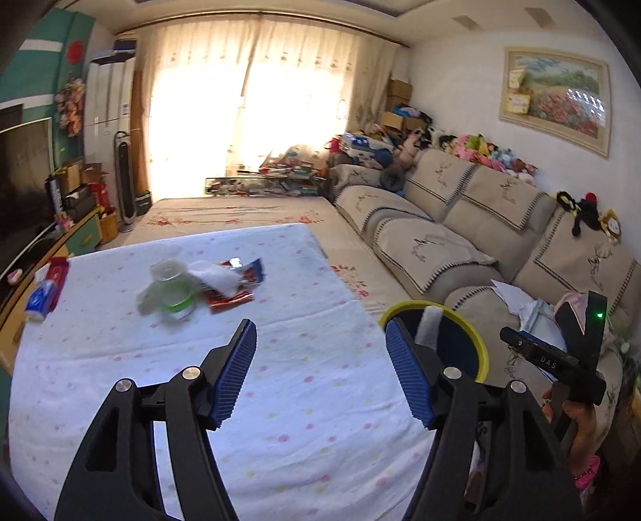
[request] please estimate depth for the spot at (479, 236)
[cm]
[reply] 134.9 centimeters
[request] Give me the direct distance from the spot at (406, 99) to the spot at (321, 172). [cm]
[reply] 141.9 centimeters
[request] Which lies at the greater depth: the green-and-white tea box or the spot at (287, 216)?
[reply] Green-and-white tea box not visible
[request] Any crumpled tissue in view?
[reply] Yes
